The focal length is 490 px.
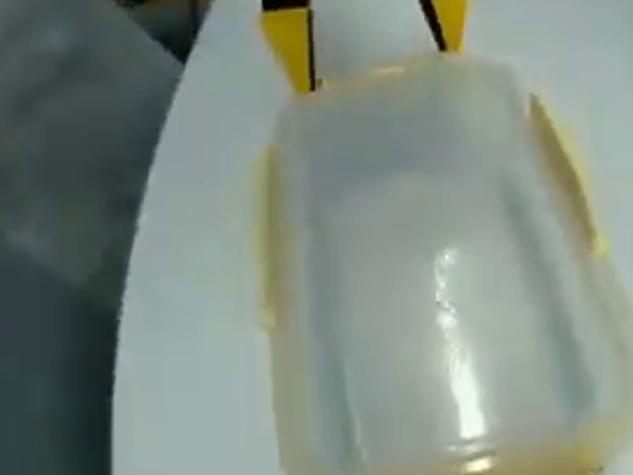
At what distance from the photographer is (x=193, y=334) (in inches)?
10.03

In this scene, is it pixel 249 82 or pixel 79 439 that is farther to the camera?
pixel 249 82

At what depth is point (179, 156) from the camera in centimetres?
35.0

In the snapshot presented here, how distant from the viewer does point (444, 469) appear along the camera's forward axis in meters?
0.169

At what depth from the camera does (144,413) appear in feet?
0.778

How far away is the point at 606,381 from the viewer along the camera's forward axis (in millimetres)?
169

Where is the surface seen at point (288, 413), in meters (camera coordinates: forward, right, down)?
(0.209, -0.015, 0.076)

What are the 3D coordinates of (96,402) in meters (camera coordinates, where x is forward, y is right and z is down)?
(0.273, -0.143, 0.092)

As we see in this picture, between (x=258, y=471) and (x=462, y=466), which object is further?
(x=258, y=471)

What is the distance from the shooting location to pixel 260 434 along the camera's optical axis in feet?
0.693

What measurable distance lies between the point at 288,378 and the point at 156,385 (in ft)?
0.263

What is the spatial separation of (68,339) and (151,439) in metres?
0.096

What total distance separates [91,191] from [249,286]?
16.8 cm

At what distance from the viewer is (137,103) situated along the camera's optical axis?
40.0cm

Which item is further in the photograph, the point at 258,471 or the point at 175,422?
the point at 175,422

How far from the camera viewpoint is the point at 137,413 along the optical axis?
23.9cm

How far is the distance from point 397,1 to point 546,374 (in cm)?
35.9
